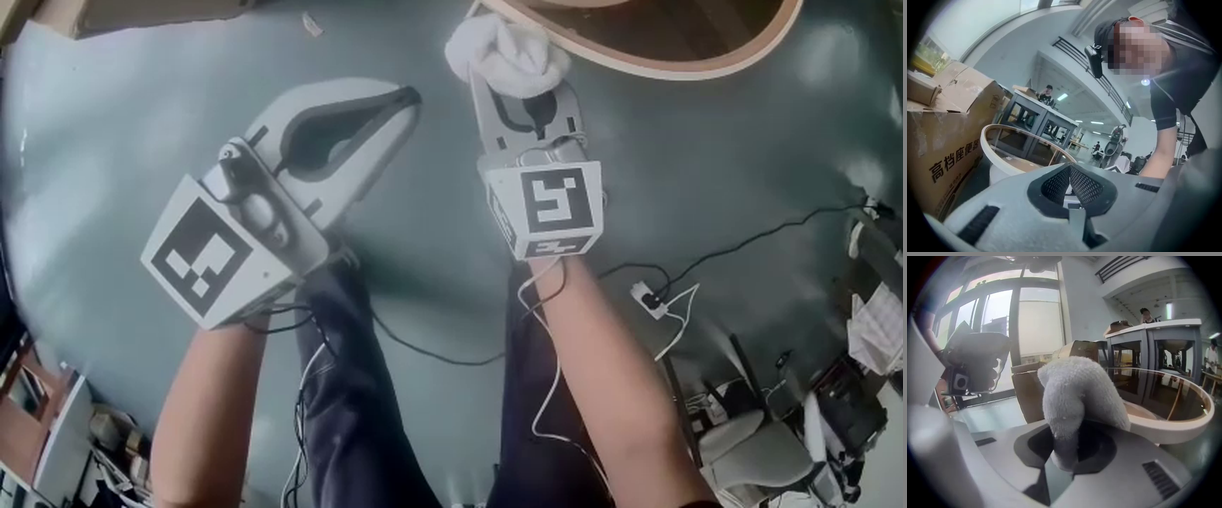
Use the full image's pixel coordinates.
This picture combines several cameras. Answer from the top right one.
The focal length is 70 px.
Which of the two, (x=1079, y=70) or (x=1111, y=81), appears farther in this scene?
(x=1111, y=81)

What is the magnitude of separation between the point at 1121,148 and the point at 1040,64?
4014 mm

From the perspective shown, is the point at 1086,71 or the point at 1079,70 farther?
the point at 1086,71

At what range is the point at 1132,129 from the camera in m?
4.003

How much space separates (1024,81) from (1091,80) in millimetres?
2459

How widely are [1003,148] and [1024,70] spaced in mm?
2221

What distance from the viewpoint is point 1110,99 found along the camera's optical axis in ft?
9.485

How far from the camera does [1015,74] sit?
1432 mm

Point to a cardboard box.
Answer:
(947,143)

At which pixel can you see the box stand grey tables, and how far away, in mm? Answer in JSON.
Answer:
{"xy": [1040, 125], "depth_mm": 765}

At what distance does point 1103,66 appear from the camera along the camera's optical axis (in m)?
2.798

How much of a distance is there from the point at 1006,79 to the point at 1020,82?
99.4cm

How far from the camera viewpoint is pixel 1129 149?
3574 mm

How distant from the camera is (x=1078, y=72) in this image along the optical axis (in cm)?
212.1

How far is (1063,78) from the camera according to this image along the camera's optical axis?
9.081ft

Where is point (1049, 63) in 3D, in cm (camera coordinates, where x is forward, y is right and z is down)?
(223.0, -62.2, -231.8)

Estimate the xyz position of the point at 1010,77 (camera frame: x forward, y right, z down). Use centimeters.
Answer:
(128.5, -129.8, -114.3)

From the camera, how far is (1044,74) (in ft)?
9.679

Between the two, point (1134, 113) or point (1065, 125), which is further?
point (1134, 113)
